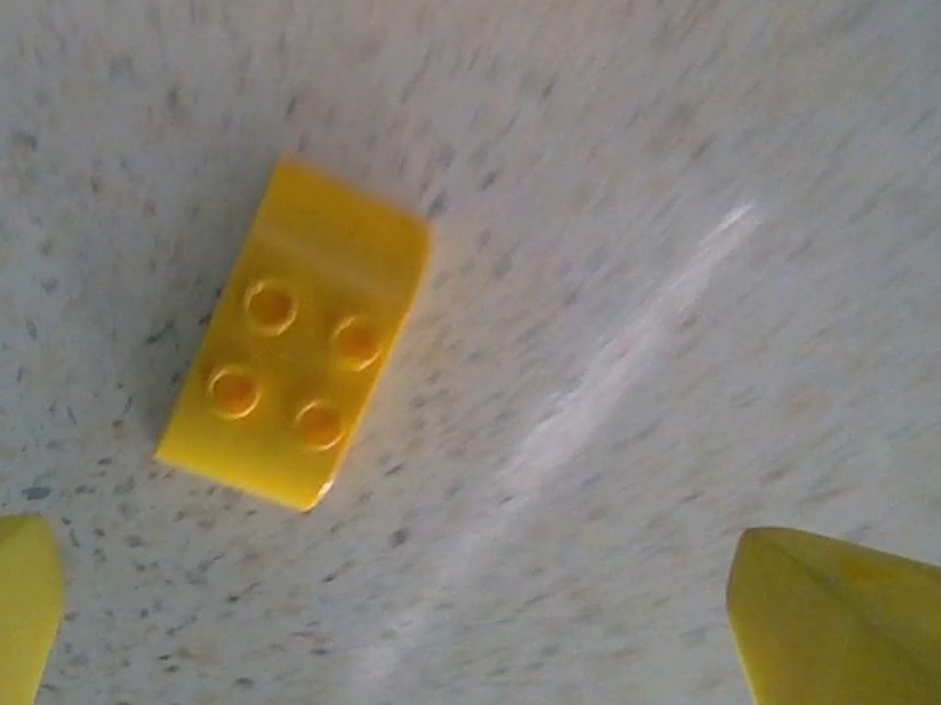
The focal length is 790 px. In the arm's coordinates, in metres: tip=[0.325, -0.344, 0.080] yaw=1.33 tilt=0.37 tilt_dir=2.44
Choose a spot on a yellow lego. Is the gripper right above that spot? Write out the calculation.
Yellow lego: at (323, 289)
Spot straight below the gripper: (350, 436)
Error right in the image ≈ -0.004 m
Error up in the image ≈ 0.027 m
Image right, in the arm's axes = (cos(yaw), sin(yaw)) = (cos(1.33), sin(1.33)) = (0.238, 0.971)
Image up, in the arm's axes = (-sin(yaw), cos(yaw)) = (-0.971, 0.238)
Move = error right × image right + error up × image up = -0.004 × (0.238, 0.971) + 0.027 × (-0.971, 0.238) = (-0.027, 0.003) m
Target = tip + move = (0.325, -0.344) + (-0.027, 0.003) = (0.298, -0.341) m
Distance to move = √((-0.027)² + 0.003²) = 0.027 m
Lined up (within 0.02 m)? 0.027 ≥ 0.02, so no
